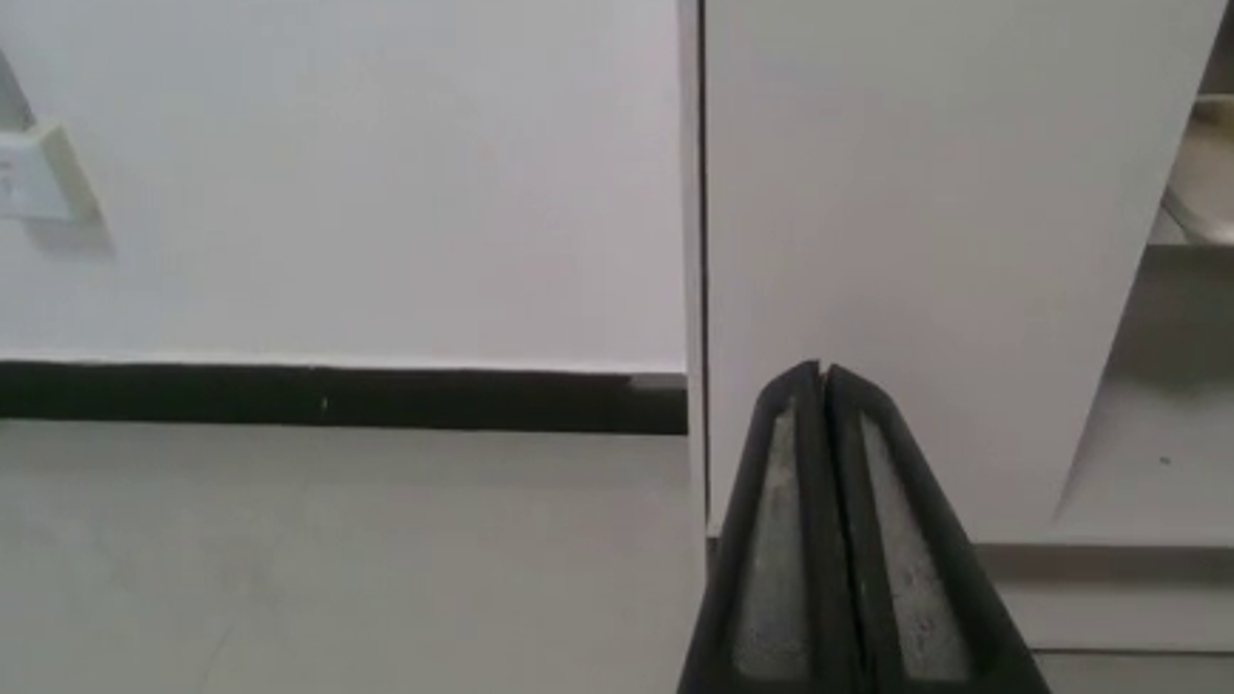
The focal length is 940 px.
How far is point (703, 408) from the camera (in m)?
0.570
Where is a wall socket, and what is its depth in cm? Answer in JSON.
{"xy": [15, 174], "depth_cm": 74.0}
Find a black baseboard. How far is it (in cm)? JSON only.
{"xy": [268, 399], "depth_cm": 90.2}
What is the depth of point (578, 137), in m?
0.742
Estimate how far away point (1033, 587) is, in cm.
77.7
